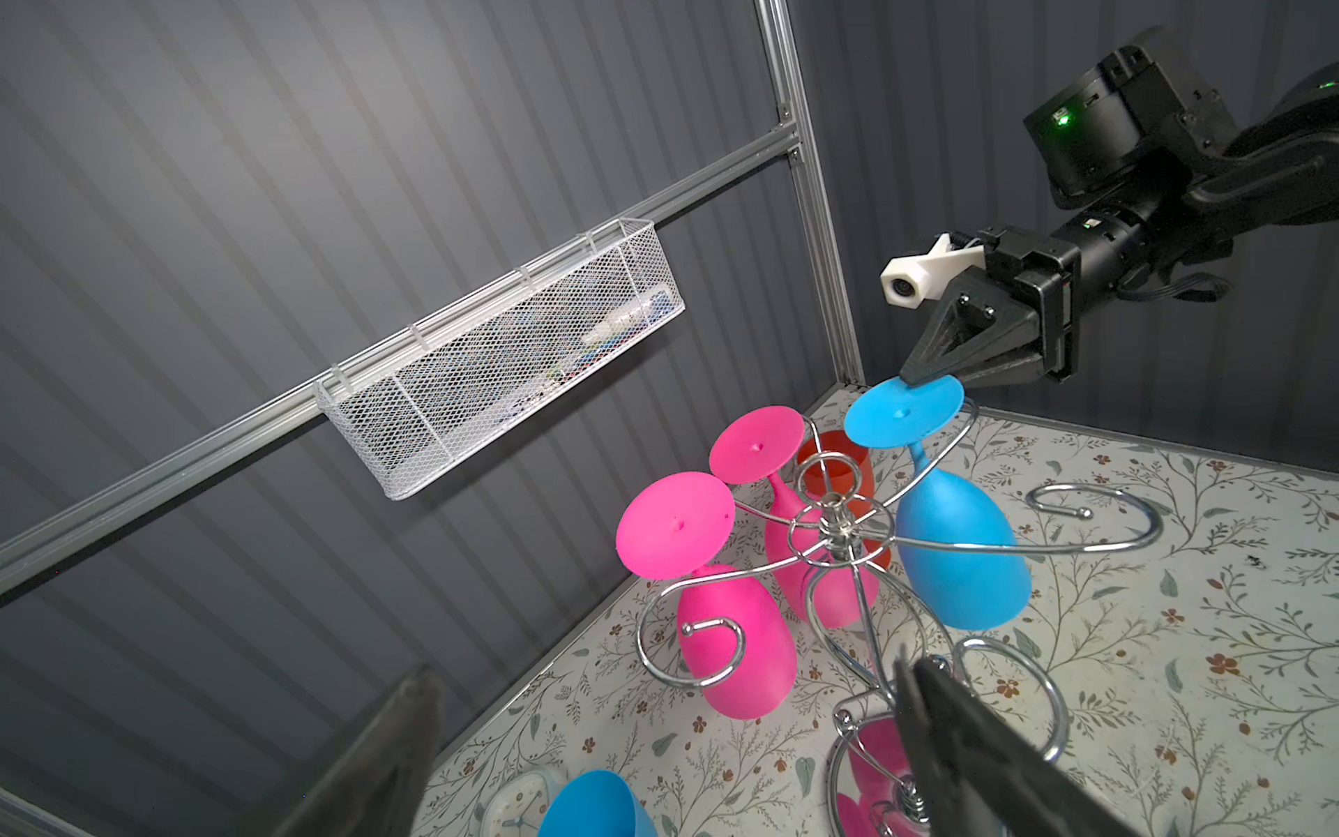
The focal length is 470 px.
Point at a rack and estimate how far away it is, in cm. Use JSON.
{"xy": [429, 405], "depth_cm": 45.8}
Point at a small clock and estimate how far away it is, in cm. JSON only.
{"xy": [518, 806], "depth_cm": 51.5}
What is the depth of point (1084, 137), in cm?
27.9
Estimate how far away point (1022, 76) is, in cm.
54.7
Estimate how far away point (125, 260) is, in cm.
41.1
